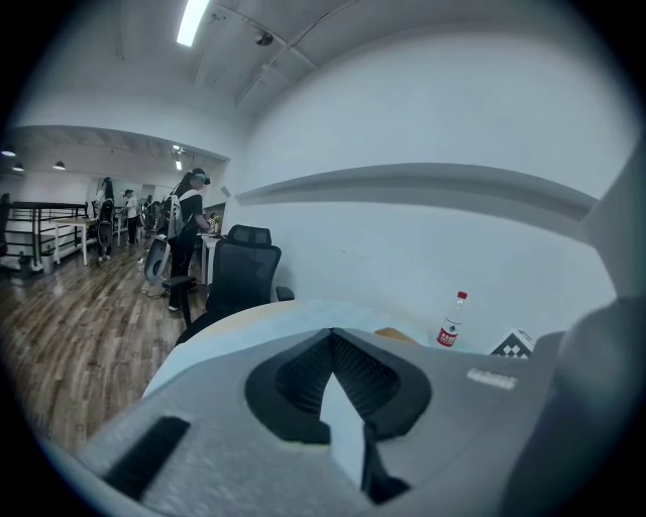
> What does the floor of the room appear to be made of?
The floor appears to be made of wood or wood-effect planks.
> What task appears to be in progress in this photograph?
A gripper appears to be positioned over a table, possibly in preparation for handling the objects on it.
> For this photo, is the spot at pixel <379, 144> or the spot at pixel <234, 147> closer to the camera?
spot at pixel <379, 144>
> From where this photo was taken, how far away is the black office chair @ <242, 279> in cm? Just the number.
107.0
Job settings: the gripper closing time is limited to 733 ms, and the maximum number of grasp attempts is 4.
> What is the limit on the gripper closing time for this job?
733 ms
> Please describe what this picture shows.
The picture shows a wide-angle view from a gripper over a pale table with a bottle and a few other items, with an office chair, people and a large white-walled room in the background.
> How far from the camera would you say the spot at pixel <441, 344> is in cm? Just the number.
41.3
